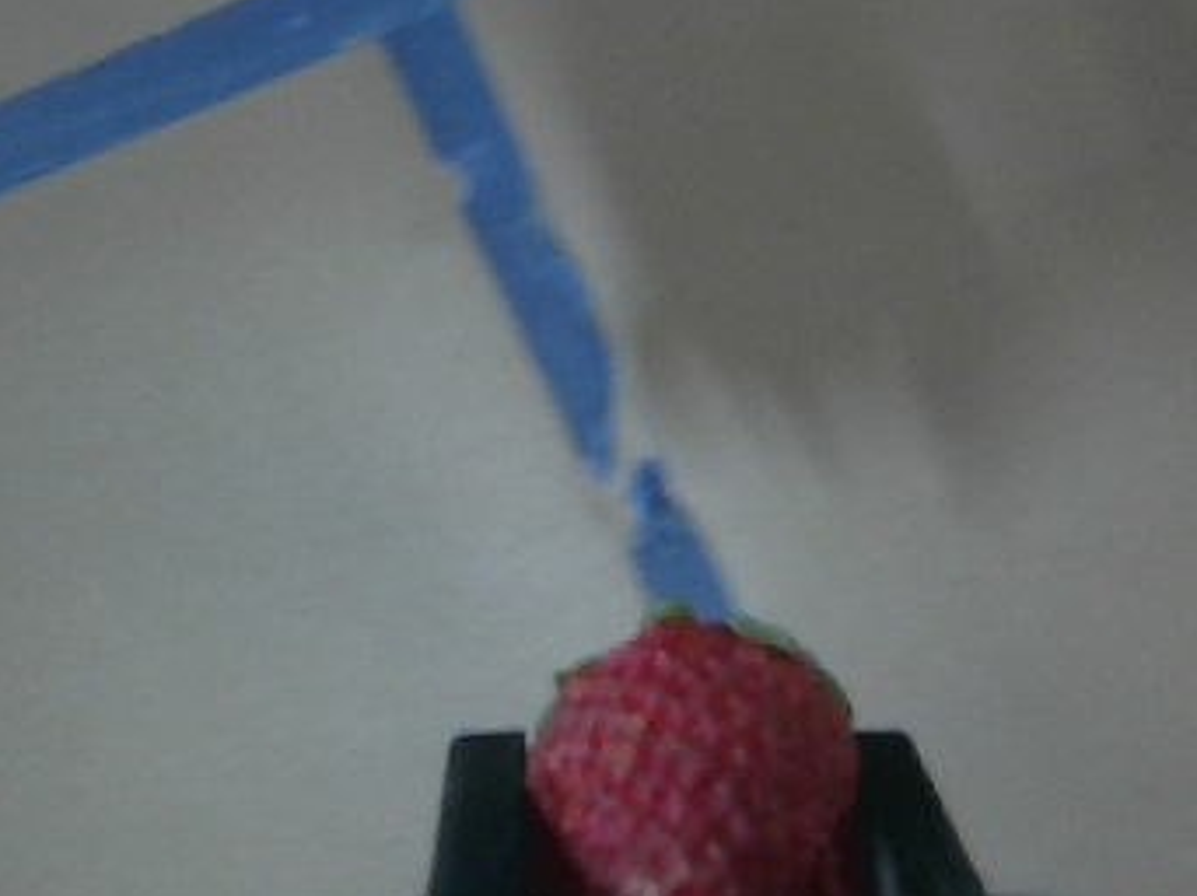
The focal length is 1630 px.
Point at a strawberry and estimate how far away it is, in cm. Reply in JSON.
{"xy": [698, 750], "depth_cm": 13.4}
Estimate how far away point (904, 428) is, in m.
0.185
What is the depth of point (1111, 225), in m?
0.175
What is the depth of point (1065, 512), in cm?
18.5
